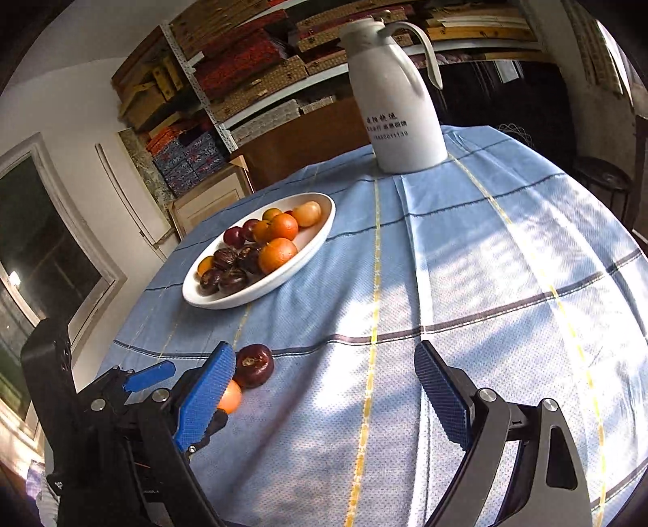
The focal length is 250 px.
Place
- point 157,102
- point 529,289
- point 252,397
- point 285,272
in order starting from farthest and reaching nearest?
point 157,102 → point 285,272 → point 252,397 → point 529,289

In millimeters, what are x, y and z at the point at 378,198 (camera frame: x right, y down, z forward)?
(80, -119, 364)

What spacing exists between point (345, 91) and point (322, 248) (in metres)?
1.124

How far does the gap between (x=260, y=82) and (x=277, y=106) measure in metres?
0.164

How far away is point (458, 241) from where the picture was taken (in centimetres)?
22.5

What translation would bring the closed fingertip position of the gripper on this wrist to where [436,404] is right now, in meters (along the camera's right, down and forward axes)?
(0.043, 0.015, -0.046)

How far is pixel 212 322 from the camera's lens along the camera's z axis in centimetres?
30.1

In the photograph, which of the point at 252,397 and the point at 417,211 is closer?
the point at 252,397

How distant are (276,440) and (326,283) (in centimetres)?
16.5

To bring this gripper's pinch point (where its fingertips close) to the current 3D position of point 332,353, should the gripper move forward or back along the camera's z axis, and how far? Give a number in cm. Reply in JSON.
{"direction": "forward", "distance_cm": 5.9}

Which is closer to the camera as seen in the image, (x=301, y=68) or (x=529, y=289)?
(x=529, y=289)

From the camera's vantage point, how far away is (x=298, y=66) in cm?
85.8

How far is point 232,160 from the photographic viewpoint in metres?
1.161

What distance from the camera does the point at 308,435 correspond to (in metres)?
0.147

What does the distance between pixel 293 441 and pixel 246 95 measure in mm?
1357

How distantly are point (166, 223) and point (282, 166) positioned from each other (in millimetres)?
898

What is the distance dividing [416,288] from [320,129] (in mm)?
1120

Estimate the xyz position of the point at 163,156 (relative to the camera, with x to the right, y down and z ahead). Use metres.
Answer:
(-1.087, -0.802, 1.266)

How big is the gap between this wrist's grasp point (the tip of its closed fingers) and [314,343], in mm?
86

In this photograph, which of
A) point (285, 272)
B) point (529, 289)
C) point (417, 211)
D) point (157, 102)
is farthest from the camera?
point (157, 102)

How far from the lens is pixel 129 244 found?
1.135m

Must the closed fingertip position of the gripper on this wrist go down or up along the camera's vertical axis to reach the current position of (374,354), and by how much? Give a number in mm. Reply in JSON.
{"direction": "down", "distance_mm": 23}

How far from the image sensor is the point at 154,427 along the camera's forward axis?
0.168 ft

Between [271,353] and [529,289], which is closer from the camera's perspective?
[529,289]

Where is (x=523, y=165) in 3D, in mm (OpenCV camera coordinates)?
(293, -164, 254)

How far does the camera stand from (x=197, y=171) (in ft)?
4.379

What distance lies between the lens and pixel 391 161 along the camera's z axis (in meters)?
0.401
